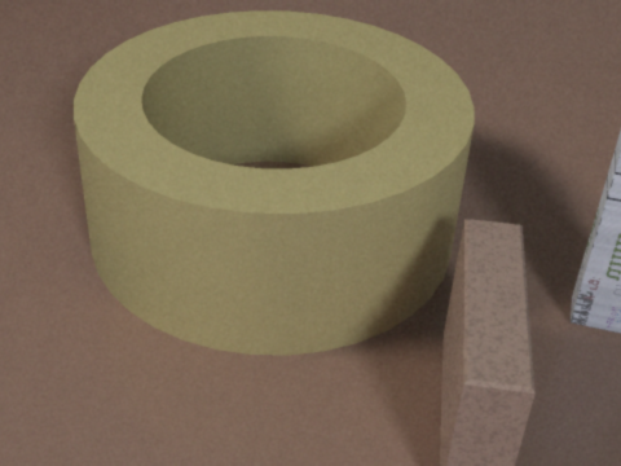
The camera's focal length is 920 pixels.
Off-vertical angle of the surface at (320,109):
0 deg
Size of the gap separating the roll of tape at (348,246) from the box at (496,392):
1.1cm
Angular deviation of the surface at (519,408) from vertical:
0 deg
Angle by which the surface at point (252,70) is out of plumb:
0 deg
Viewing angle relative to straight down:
52 deg
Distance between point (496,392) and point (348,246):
5.9cm
